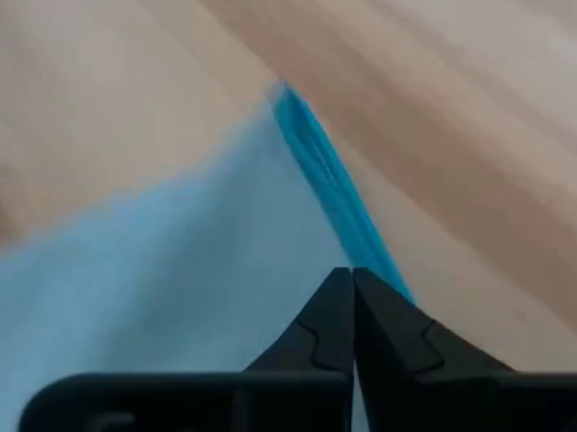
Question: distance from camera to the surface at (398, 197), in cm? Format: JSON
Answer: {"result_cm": 13.3}

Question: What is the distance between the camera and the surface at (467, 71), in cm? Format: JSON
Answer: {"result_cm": 14.5}

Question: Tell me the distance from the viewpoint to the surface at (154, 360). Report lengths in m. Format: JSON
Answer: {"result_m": 0.132}

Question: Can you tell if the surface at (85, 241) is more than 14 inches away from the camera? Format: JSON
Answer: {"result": false}

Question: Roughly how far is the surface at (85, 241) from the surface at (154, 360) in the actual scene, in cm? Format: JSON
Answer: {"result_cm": 5.0}

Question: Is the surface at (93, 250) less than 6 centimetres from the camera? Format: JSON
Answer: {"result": false}

